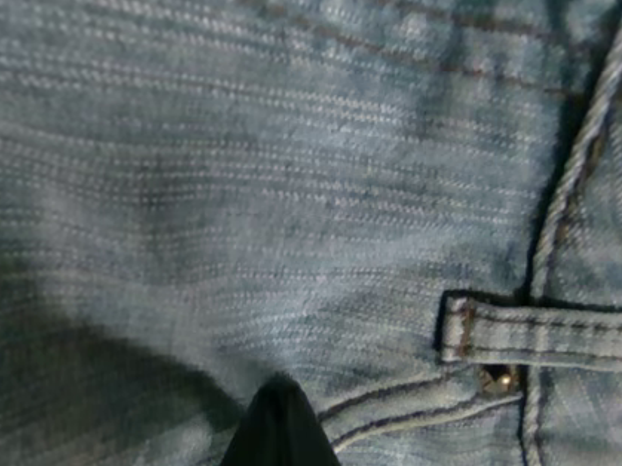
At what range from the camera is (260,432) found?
7.3 centimetres

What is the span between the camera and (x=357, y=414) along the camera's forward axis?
0.105 metres

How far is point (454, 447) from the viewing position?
0.117m

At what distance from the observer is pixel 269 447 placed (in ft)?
0.229

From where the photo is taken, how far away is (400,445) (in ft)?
0.369

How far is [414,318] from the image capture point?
4.16 inches

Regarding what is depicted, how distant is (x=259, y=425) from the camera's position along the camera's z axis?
0.248ft
